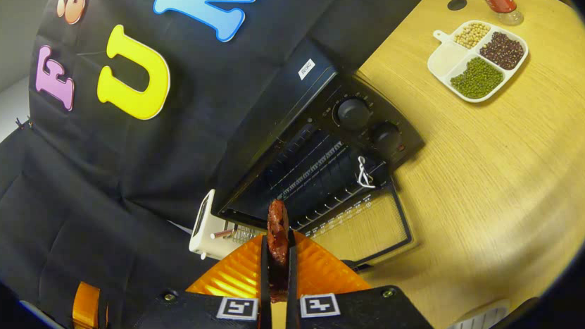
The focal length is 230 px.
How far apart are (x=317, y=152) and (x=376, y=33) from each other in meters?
0.38

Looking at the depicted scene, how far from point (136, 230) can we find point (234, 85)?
105.4 centimetres

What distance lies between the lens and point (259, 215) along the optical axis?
0.41 m

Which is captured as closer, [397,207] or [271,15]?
[397,207]

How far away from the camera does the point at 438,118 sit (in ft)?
0.93

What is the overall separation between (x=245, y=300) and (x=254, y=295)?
10 mm

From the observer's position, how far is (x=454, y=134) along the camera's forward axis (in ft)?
0.83

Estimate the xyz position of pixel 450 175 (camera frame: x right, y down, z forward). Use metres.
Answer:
(0.202, 0.022, 0.241)

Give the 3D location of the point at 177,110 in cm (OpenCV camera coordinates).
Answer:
(-35.7, -18.4, 61.8)

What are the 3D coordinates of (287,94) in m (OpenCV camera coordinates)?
(-0.006, -0.111, 0.302)

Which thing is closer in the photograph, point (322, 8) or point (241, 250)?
point (241, 250)

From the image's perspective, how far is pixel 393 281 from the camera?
23.9 centimetres

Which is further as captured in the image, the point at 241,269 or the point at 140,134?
the point at 140,134

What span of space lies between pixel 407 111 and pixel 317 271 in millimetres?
351

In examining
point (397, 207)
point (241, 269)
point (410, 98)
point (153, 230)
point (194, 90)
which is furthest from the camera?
point (153, 230)

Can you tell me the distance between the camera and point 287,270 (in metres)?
0.11

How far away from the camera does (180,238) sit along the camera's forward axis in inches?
40.76

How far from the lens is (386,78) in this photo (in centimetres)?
42.7

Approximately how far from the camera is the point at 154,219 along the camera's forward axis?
99.5 cm

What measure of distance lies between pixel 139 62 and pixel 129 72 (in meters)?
0.06

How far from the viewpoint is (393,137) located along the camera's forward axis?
0.858ft

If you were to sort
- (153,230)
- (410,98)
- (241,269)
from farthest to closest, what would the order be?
(153,230)
(410,98)
(241,269)

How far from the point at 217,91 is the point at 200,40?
0.570 feet
